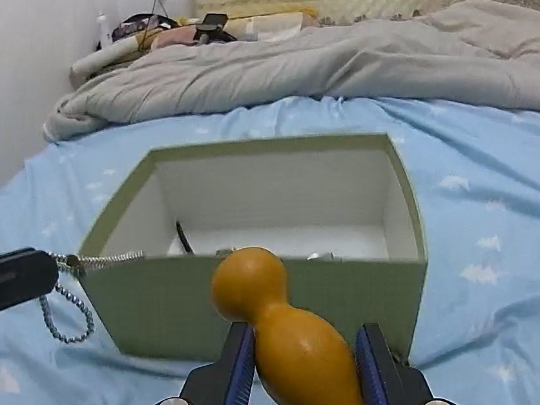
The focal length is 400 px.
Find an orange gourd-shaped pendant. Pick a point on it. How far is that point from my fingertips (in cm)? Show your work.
Where the fingertips would meet: pixel (303, 342), depth ≈ 12.9 cm
Orange gourd-shaped pendant: pixel (298, 337), depth ≈ 10.9 cm
Forward = object depth - fingertip depth = 10.9 - 12.9 = -2.0 cm
Right of the fingertips ≈ -0.2 cm
Down from the fingertips ≈ -0.7 cm
Distance = √(forward² + right² + down²) = √((-2.0)² + (-0.2)² + (-0.7)²) = 2.1 cm
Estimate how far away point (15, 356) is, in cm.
29.9
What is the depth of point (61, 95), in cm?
136.5
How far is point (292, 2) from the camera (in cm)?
158.9
